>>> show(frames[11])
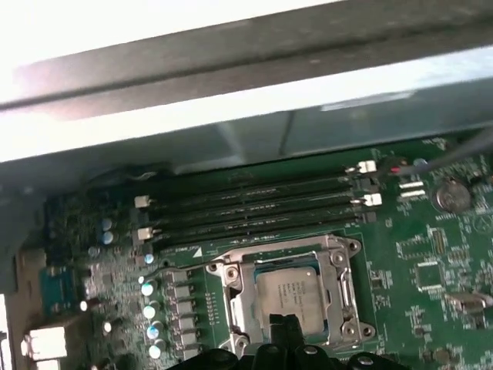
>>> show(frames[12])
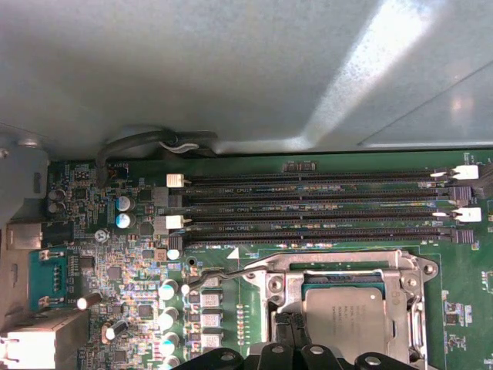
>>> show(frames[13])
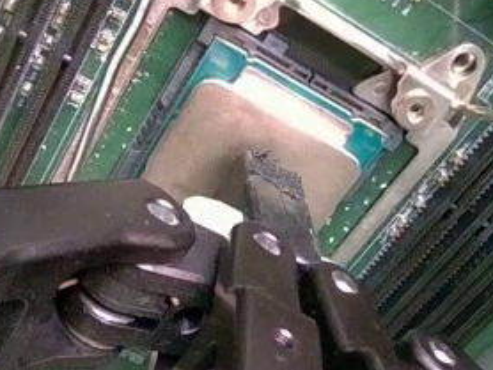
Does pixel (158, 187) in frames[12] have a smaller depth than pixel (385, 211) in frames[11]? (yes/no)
Yes.
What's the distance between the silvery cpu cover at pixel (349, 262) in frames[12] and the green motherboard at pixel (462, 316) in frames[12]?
~6.6cm.
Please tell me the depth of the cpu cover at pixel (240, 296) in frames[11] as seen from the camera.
~18.8cm.
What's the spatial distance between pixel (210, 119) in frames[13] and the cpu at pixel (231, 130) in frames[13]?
~0.5cm.
